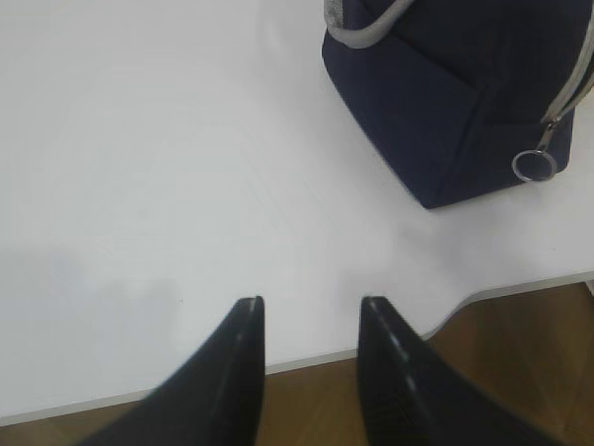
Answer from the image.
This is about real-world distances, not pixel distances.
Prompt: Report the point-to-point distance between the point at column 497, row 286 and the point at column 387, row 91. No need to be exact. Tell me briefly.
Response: approx 0.18 metres

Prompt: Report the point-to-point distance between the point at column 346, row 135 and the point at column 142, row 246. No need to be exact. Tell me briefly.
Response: approx 0.21 metres

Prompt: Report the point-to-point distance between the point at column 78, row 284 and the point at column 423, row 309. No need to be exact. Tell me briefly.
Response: approx 0.27 metres

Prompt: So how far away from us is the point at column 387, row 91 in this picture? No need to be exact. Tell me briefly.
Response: 0.39 metres, roughly.

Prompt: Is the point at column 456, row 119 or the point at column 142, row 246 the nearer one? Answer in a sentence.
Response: That would be the point at column 456, row 119.

